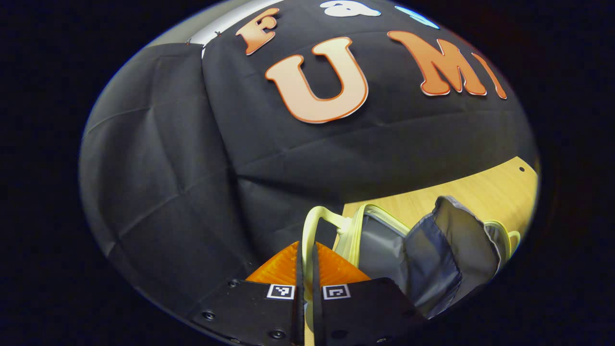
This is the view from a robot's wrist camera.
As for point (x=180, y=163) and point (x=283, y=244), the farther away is point (x=283, y=244).
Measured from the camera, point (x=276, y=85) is forty-seven centimetres away.
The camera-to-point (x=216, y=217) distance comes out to fifty-two centimetres.
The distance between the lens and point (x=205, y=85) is fifty-two centimetres.
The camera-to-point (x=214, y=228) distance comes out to forty-nine centimetres.
